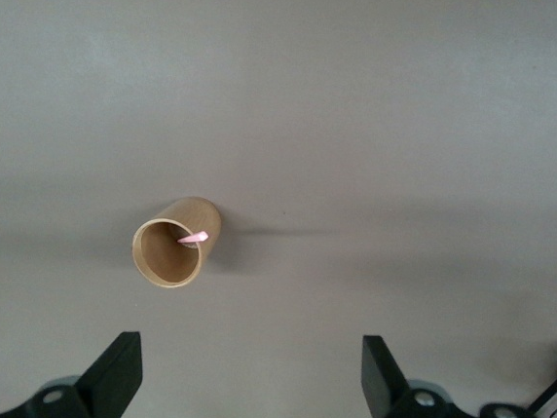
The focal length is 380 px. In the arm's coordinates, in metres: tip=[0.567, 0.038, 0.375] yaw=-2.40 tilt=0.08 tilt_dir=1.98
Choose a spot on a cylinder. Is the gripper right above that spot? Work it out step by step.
Cylinder: pixel (170, 263)
Where the gripper would land: (276, 196)
Gap right in the picture ≈ -0.134 m
Gap up in the picture ≈ -0.072 m
Picture right, in the arm's axes = (cos(yaw), sin(yaw)) = (cos(-2.40), sin(-2.40)) = (-0.737, -0.675)
Picture up, in the arm's axes = (-sin(yaw), cos(yaw)) = (0.675, -0.737)
Move = gap right × picture right + gap up × picture up = -0.134 × (-0.737, -0.675) + (-0.072) × (0.675, -0.737) = (0.050, 0.144) m
Target = tip + move = (0.567, 0.038) + (0.050, 0.144) = (0.617, 0.182) m
Length of the move = √(0.050² + 0.144²) = 0.152 m
Lined up (within 0.02 m)? 0.152 ≥ 0.02, so no
